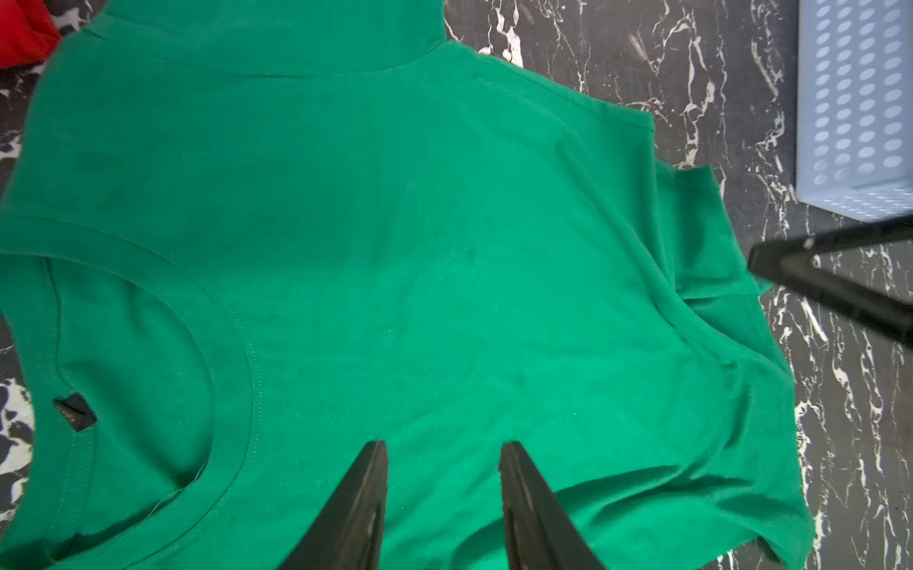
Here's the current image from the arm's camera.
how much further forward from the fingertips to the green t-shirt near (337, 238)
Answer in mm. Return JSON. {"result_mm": 130}
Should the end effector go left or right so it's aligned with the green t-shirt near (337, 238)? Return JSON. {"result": "left"}
